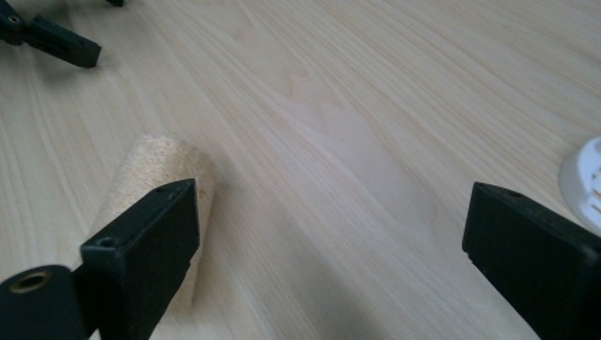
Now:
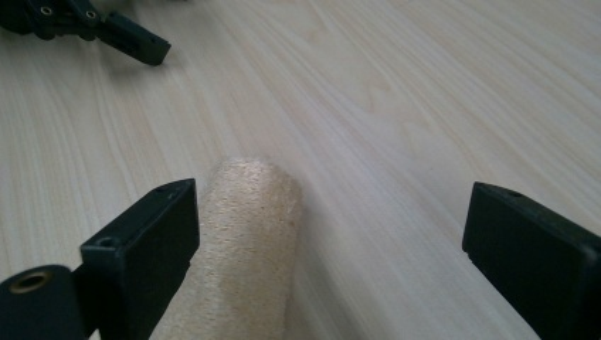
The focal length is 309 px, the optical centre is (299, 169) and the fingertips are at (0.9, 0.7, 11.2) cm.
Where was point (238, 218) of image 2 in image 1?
[143, 185]
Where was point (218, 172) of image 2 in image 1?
[131, 149]
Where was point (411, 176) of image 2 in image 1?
[324, 149]
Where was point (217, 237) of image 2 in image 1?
[124, 202]
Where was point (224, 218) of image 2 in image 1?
[130, 186]
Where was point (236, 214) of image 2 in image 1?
[140, 181]
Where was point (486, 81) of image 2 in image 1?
[395, 63]
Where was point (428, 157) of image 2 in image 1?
[340, 132]
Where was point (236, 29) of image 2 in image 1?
[168, 30]
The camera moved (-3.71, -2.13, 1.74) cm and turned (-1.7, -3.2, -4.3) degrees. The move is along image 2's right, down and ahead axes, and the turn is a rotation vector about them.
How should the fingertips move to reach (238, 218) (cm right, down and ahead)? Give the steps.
In image 1: (143, 185)
Lens distortion: small
Without the rotation = (143, 185) rotated by (1.7, 3.2, 4.3) degrees = (164, 165)
Disparity in x = 164 − 238 = -74 px
Pixels from centre = 164 − 299 = -135 px
Depth = (focal length × move right − pixels from centre × move ahead) / disparity = (309 × (-3.71) − (-135) × 1.74) / (-74) = (-1146.39 − (-234.9)) / (-74) = -911.49 / (-74) = 12.3 cm
Right of the camera = (x − centre x) × depth / focal length = (238 − 299) × 12.3 / 309 = -2.4 cm
Down from the camera = (y − centre y) × depth / focal length = (218 − 169) × 12.3 / 309 = 2.0 cm
From the fingertips = (right, down, depth) − fingertips = (-2.4, 2.0, 12.3) − (0.9, 0.7, 11.2) = (-3.3, 1.3, 1.1) cm
Would closing now pinch that exact spot? maybe
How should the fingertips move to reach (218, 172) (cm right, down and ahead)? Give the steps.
In image 1: (131, 149)
Lens distortion: small
Without the rotation = (131, 149) rotated by (1.7, 3.2, 4.3) degrees = (154, 129)
Disparity in x = 154 − 218 = -64 px
Pixels from centre = 154 − 299 = -145 px
Depth = (focal length × move right − pixels from centre × move ahead) / disparity = (309 × (-3.71) − (-145) × 1.74) / (-64) = (-1146.39 − (-252.3)) / (-64) = -894.09 / (-64) = 14.0 cm
Right of the camera = (x − centre x) × depth / focal length = (218 − 299) × 14.0 / 309 = -3.7 cm
Down from the camera = (y − centre y) × depth / focal length = (172 − 169) × 14.0 / 309 = 0.1 cm
From the fingertips = (right, down, depth) − fingertips = (-3.7, 0.1, 14.0) − (0.9, 0.7, 11.2) = (-4.6, -0.6, 2.8) cm
Would closing now pinch that exact spot? no
